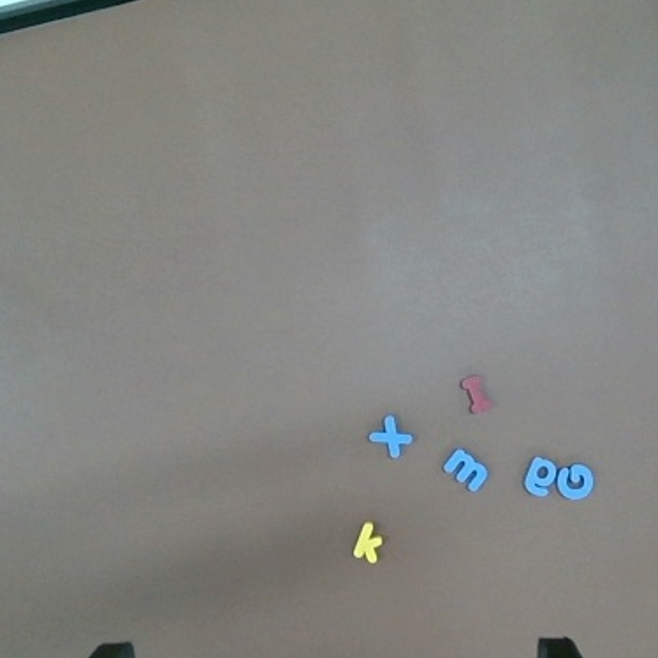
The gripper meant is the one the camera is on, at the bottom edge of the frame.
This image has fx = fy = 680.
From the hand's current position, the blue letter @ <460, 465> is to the right.
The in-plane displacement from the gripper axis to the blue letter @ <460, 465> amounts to 82 mm to the right and 47 mm down.
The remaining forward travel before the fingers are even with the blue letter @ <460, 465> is 436 mm.
